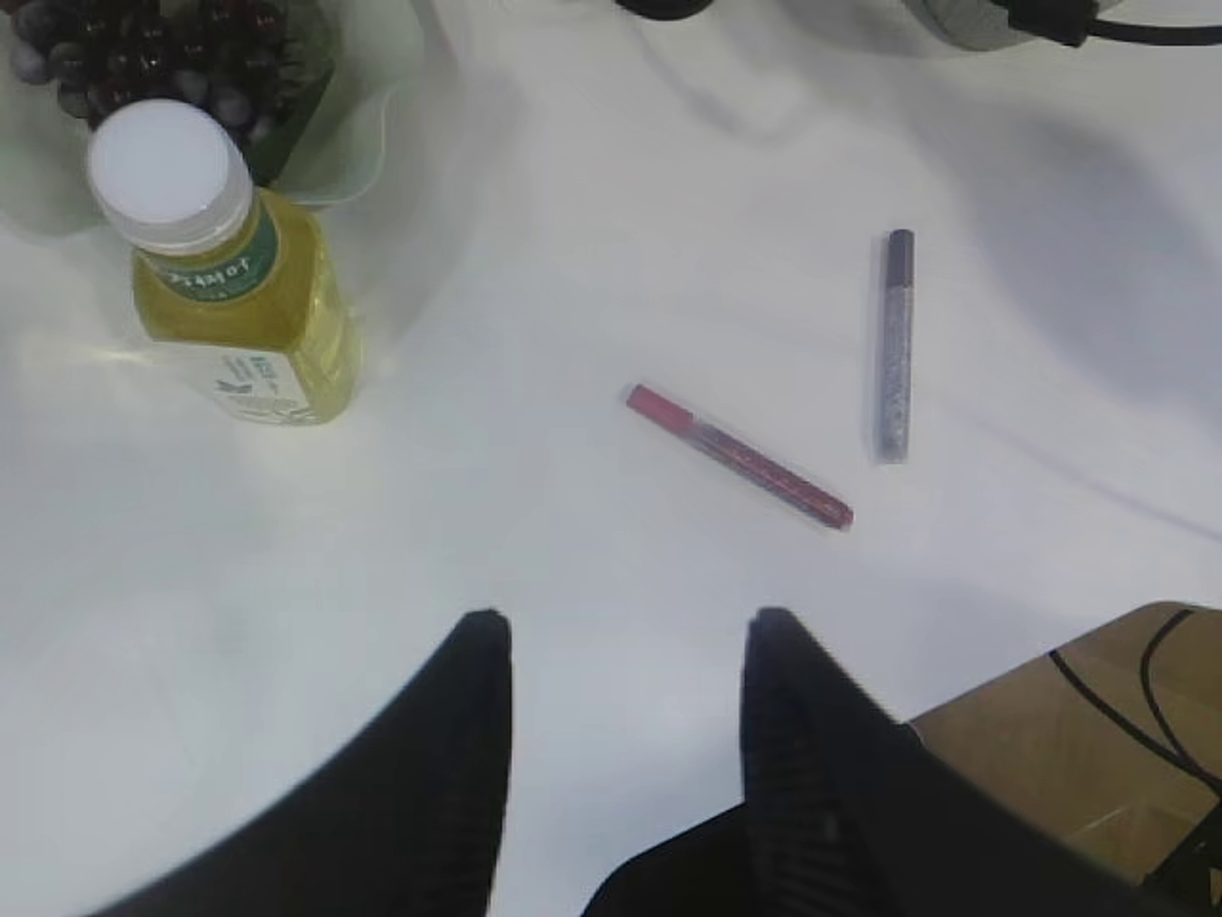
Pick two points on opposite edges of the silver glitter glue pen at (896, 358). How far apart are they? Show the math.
Physical size: about 12.9 cm
Edges: (893, 461), (900, 230)
Apparent size = sqrt((900 - 893)^2 + (461 - 230)^2) = 231 px
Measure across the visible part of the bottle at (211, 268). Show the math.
Physical size: about 6.5 cm
Edges: (136, 297), (319, 229)
Apparent size = sqrt((319 - 136)^2 + (297 - 229)^2) = 195 px
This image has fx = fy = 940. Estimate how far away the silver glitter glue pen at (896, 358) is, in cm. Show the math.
Distance = focal length * physical size / apparent size = 940 * 12.9 / 231 = 52.5 cm
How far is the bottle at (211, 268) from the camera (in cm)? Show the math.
Distance = focal length * physical size / apparent size = 940 * 6.5 / 195 = 31.3 cm
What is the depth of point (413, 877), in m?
0.070
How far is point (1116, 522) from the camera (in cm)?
51.1
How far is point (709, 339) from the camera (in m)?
0.498
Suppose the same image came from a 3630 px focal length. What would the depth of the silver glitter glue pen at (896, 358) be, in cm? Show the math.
Distance = focal length * physical size / apparent size = 3630 * 12.9 / 231 = 202.7 cm
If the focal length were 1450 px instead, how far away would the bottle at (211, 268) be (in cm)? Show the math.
Distance = focal length * physical size / apparent size = 1450 * 6.5 / 195 = 48.3 cm
